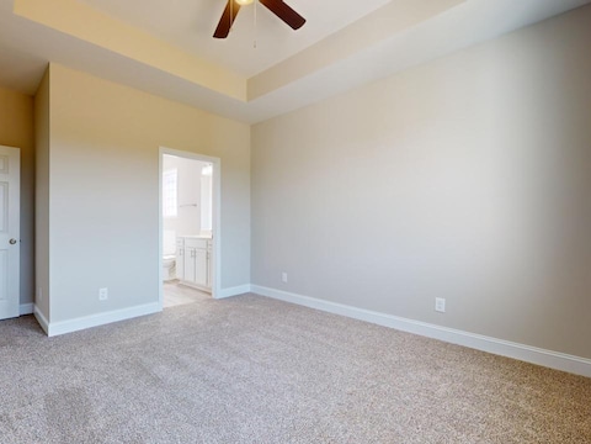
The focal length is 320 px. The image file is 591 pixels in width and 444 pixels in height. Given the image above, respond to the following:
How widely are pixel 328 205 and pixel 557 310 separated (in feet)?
7.43

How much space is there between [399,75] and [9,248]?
460 cm

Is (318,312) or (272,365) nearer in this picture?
(272,365)

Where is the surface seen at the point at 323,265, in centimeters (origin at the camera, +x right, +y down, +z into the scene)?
(32, 55, 404)

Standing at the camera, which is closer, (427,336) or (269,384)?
(269,384)

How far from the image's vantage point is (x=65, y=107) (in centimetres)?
298

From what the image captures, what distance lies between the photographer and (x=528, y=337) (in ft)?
8.79

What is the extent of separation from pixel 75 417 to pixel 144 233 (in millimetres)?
2238

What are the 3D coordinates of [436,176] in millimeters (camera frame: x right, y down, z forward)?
(1300, -420, 3128)

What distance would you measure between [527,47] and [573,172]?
40.7 inches

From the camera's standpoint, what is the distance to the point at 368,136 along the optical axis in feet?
11.8

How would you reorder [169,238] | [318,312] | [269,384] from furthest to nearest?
[169,238] > [318,312] > [269,384]

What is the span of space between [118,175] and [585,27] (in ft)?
13.8

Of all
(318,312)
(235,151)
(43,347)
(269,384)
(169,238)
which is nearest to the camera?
(269,384)

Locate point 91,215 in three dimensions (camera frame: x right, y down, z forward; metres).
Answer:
(-2.13, -0.07, 3.17)

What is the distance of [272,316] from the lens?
3714 mm

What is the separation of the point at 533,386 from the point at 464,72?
2505 mm

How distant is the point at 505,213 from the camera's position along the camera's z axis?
2770 mm

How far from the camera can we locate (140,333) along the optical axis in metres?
3.02

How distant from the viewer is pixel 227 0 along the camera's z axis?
8.43ft

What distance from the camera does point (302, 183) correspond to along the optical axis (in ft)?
13.9

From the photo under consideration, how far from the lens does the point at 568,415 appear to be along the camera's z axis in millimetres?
1967

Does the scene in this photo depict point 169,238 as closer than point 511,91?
No
